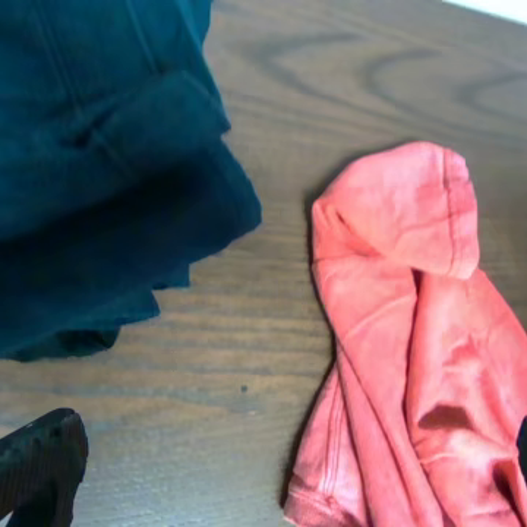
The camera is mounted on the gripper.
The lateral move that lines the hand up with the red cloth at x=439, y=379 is 0.089 meters to the right.
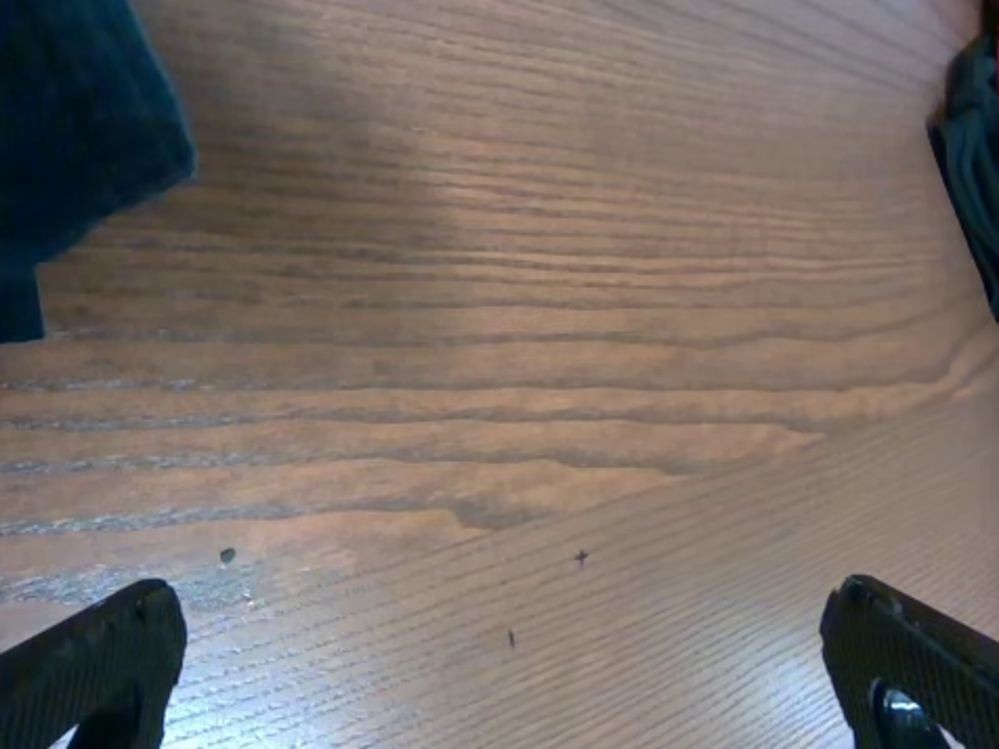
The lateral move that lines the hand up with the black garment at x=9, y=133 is 0.052 meters to the left.
